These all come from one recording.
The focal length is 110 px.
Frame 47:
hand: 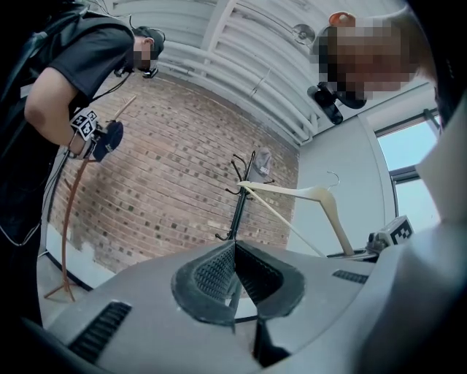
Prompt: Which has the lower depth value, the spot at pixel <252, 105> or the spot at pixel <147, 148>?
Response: the spot at pixel <147, 148>

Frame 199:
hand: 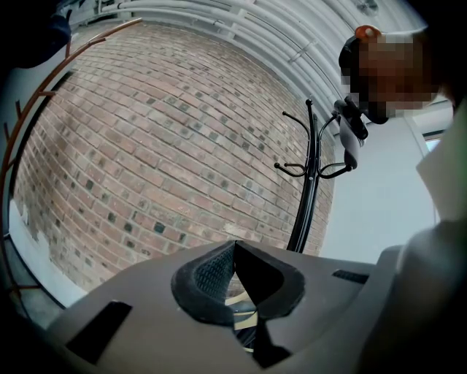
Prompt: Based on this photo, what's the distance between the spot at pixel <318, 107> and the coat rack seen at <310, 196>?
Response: ~133.4 cm

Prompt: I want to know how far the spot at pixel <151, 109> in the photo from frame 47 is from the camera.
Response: ~81.9 cm

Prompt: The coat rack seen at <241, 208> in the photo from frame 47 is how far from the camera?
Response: ~74.4 cm

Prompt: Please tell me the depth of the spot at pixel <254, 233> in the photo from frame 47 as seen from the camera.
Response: ~108.0 cm

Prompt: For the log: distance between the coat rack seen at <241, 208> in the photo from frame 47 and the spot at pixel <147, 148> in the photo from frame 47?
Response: ~94.3 cm

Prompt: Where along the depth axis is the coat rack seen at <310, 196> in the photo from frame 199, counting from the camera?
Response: ~30.9 cm

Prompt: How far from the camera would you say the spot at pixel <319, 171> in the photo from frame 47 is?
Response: ~127.7 cm

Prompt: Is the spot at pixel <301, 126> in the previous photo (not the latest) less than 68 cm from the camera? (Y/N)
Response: N

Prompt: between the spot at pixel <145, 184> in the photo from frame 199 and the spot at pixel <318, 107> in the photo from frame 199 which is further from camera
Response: the spot at pixel <318, 107> in the photo from frame 199

